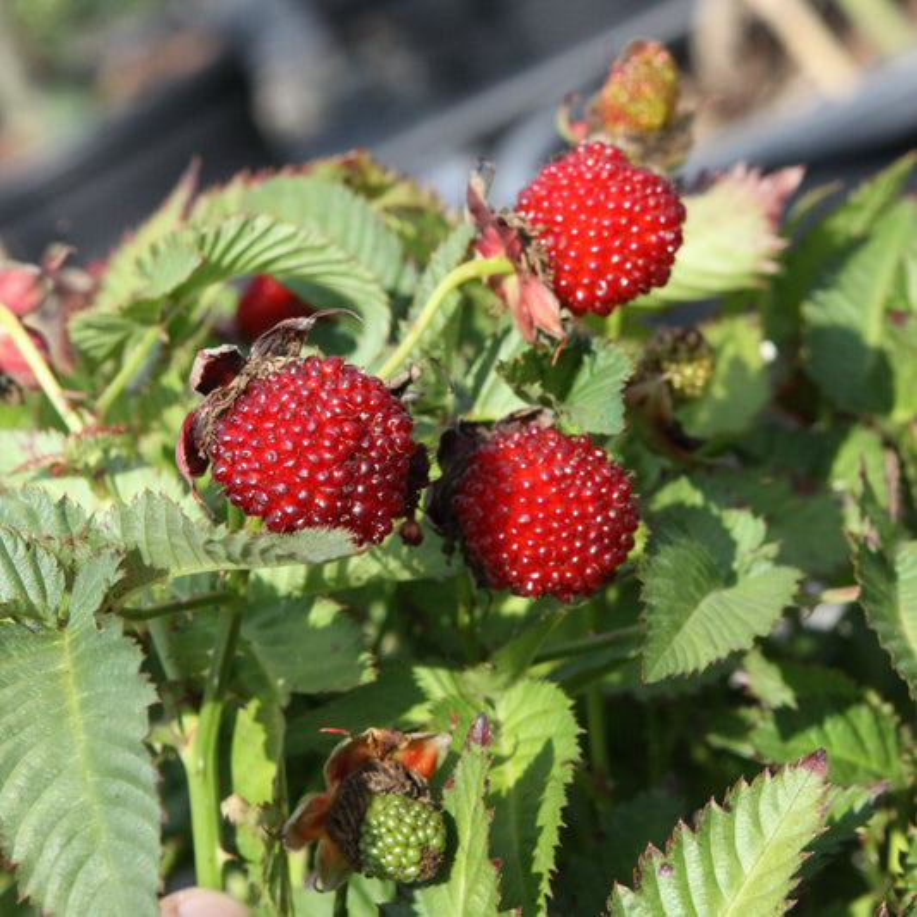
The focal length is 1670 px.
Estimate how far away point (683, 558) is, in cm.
20.2
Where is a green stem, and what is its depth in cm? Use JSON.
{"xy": [207, 752], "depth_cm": 19.2}
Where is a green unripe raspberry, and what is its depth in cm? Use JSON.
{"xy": [401, 838], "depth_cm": 18.1}
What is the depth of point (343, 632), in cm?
20.2
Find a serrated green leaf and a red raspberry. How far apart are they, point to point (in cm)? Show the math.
Serrated green leaf: pixel (276, 258), depth ~ 22.5 cm
Red raspberry: pixel (315, 449), depth ~ 17.3 cm
Difference in the image plane ~ 2.8 cm
Depth difference = 22.5 - 17.3 = 5.2 cm
Total distance = sqrt(difference in the image plane**2 + depth difference**2) = sqrt(2.8**2 + 5.2**2) = 5.9 cm
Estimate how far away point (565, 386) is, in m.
0.21
